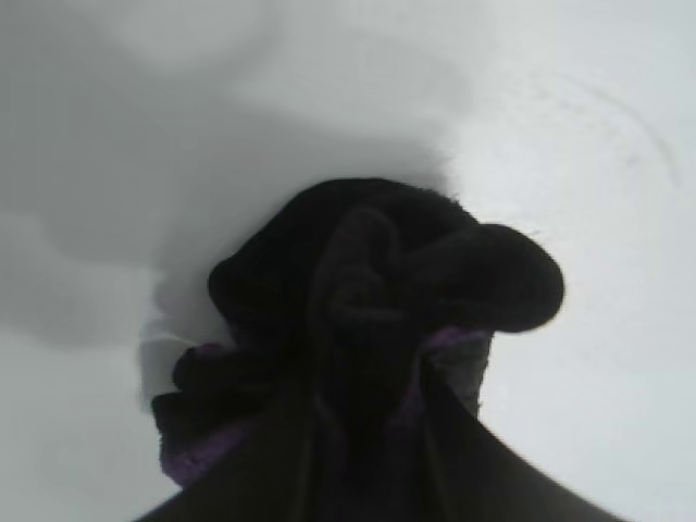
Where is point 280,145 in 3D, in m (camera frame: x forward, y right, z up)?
(0.136, -0.018, 0.025)

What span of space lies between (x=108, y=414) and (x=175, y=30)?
103mm

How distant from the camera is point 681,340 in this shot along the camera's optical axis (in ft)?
0.57

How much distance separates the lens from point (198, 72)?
0.421 ft

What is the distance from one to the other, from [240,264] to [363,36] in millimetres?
62

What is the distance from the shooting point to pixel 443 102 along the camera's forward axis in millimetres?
138

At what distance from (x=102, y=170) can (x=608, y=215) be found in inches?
5.21

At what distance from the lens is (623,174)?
0.15 meters

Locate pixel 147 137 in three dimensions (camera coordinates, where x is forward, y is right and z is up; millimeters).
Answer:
(132, -48, 26)

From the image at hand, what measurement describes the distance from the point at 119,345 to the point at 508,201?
0.362 feet

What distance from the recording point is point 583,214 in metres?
0.15

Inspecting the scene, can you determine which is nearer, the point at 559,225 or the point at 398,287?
the point at 398,287

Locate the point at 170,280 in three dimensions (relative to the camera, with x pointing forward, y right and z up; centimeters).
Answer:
(14.5, -4.7, -0.8)

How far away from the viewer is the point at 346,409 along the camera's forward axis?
99 mm

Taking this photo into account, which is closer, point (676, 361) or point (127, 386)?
point (127, 386)

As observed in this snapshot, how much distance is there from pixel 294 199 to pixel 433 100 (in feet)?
0.14

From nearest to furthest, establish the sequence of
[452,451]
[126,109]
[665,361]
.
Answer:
[452,451] → [126,109] → [665,361]

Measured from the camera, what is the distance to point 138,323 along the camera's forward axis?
0.15 m

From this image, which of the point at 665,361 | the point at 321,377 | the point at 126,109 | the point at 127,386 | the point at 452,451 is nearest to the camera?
the point at 452,451

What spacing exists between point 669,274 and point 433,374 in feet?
0.33

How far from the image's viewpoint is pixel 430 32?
132 mm

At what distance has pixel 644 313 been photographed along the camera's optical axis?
6.59 inches

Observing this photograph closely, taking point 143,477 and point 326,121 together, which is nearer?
point 326,121
